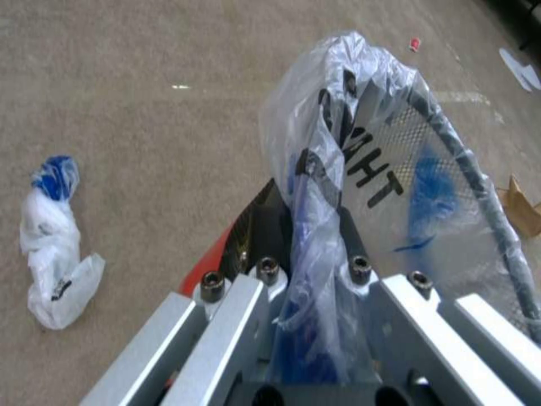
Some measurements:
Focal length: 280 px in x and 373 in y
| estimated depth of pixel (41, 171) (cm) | 36.4 |
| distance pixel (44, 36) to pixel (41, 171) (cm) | 25.9 |
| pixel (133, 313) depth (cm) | 37.3 |
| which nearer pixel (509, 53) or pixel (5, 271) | pixel (5, 271) |
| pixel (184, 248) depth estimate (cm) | 43.6 |
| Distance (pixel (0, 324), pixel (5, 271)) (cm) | 5.0 |
